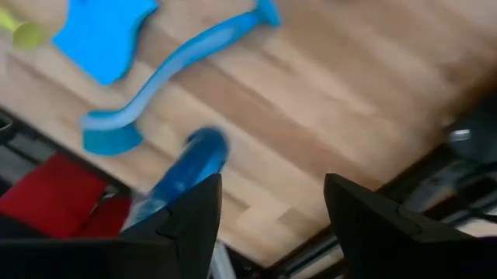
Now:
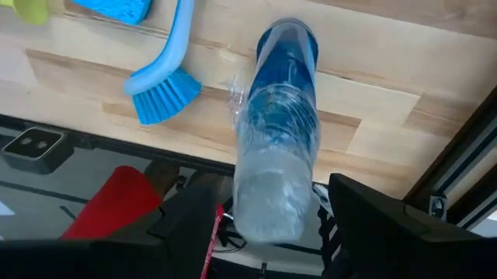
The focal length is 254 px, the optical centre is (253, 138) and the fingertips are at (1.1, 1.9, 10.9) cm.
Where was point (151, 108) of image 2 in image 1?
[95, 143]
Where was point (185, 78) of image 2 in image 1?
[130, 133]
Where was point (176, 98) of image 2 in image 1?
[118, 144]
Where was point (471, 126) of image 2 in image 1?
[317, 237]
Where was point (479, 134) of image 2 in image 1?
[321, 243]
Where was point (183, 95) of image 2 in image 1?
[124, 144]
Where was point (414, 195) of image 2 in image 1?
[274, 268]
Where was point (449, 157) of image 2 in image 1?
[299, 252]
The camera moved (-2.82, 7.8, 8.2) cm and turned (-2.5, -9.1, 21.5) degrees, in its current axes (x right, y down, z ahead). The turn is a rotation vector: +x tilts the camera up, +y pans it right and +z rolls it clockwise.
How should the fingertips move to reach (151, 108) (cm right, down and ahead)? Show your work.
Same point in image 1: (95, 143)
Lens distortion: small
With the camera's turn undone = (95, 143) rotated by (2.5, 9.1, -21.5) degrees = (156, 178)
Disparity in y = 178 - 108 = 70 px
Pixels from centre = 178 - 138 = 40 px
Depth = (focal length · move down - pixels from centre · move ahead) / disparity = (254 · 7.8 - 40 · 8.2) / 70 = (1981.2 - 328) / 70 = 1653.2 / 70 = 23.6 cm
Right of the camera ≈ -9.6 cm
Down from the camera ≈ -2.9 cm
Offset = (right, down, depth) - fingertips = (-9.6, -2.9, 23.6) - (1.1, 1.9, 10.9) = (-10.7, -4.8, 12.7) cm
Between the fingers? no
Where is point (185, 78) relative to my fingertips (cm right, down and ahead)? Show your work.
Same point in image 1: (130, 133)
Lens distortion: small
With the camera's turn undone = (130, 133) rotated by (2.5, 9.1, -21.5) degrees = (180, 158)
Disparity in y = 158 - 78 = 80 px
Pixels from centre = 158 - 138 = 20 px
Depth = (focal length · move down - pixels from centre · move ahead) / disparity = (254 · 7.8 - 20 · 8.2) / 80 = (1981.2 - 164) / 80 = 1817.2 / 80 = 22.7 cm
Right of the camera = (x - centre x) · depth / focal length = (185 - 253) · 22.7 / 254 = -6.1 cm
Down from the camera = (y - centre y) · depth / focal length = (78 - 138) · 22.7 / 254 = -5.4 cm
Offset = (right, down, depth) - fingertips = (-6.1, -5.4, 22.7) - (1.1, 1.9, 10.9) = (-7.2, -7.3, 11.8) cm
Between the fingers? no
